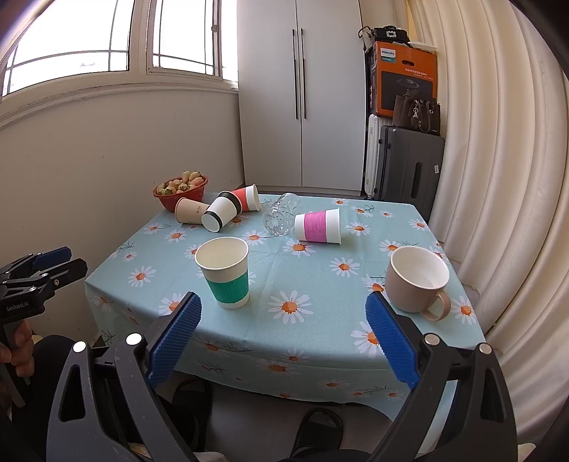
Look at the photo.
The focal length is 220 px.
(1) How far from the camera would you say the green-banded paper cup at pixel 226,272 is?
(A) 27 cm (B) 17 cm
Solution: A
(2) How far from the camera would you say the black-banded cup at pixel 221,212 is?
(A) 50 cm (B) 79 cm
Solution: A
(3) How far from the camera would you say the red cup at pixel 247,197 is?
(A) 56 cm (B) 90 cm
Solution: A
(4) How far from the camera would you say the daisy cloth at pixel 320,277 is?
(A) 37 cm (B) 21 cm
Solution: A
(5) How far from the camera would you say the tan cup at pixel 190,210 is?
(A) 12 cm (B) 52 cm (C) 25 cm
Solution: B
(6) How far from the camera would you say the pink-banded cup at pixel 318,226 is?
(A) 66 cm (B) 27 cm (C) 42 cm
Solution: C
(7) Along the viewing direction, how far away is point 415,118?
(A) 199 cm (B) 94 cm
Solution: B
